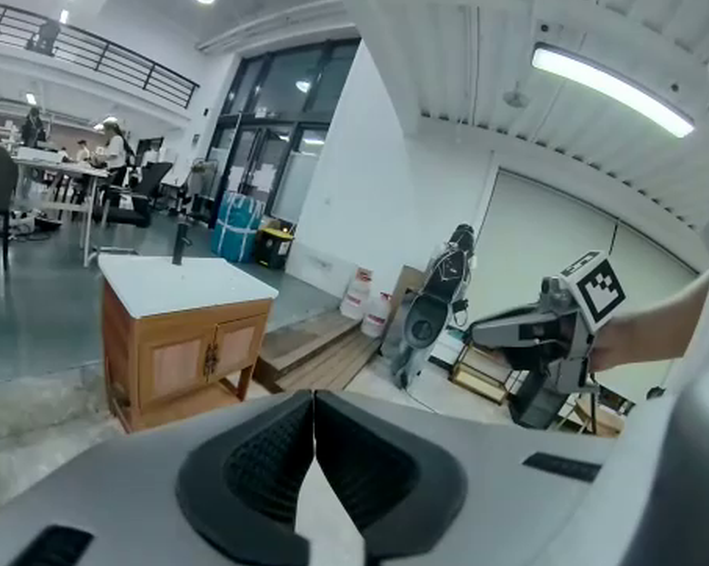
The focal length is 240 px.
Input: How far off is point (442, 343) from whoever took this picture?
a. 1.2 m
b. 1.9 m
c. 2.9 m
d. 4.4 m
Output: c. 2.9 m
Input: How far away from the viewer does point (316, 127) sit?
a. 3.6 m
b. 1.8 m
Output: a. 3.6 m
Input: Which of these is closer to the viewer: point (194, 269) or point (136, 208)?
a. point (194, 269)
b. point (136, 208)
Output: a. point (194, 269)
Input: Which is the more faraway one, point (243, 397) or point (349, 351)?
a. point (243, 397)
b. point (349, 351)
Output: b. point (349, 351)
